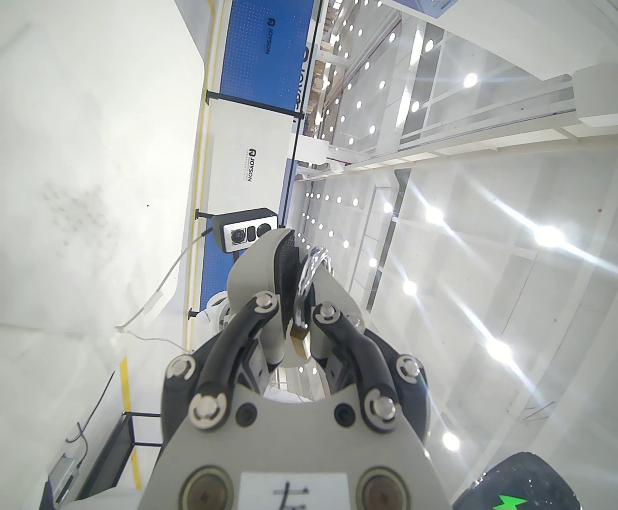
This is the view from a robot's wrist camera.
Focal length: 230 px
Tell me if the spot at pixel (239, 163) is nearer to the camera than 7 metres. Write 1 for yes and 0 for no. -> 1
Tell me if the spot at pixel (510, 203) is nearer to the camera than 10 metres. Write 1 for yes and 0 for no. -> 1
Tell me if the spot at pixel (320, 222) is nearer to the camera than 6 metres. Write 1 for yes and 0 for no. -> 0
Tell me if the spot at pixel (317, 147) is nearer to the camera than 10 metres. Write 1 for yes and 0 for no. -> 1
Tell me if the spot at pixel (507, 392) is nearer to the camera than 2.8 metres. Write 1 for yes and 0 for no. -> 0
